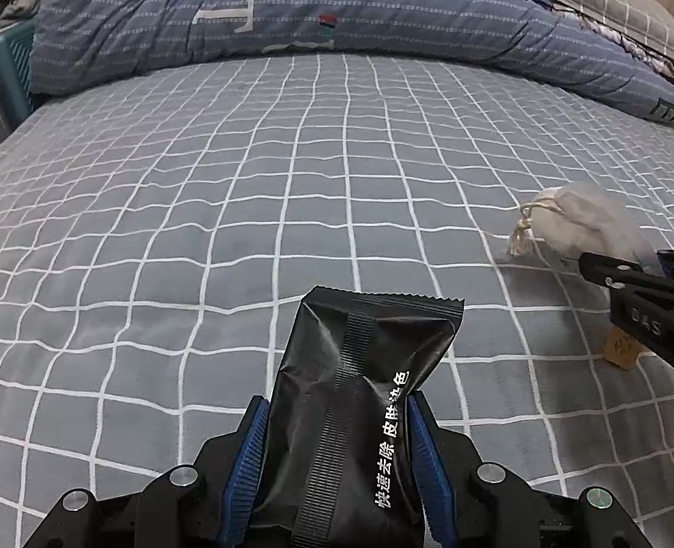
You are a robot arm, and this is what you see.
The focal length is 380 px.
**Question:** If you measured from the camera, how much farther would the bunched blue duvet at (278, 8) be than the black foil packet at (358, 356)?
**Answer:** Approximately 466 mm

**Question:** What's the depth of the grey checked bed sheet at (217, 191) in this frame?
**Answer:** Approximately 305 mm

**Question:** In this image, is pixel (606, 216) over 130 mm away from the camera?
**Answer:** Yes

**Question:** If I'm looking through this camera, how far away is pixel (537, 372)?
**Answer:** Approximately 189 mm

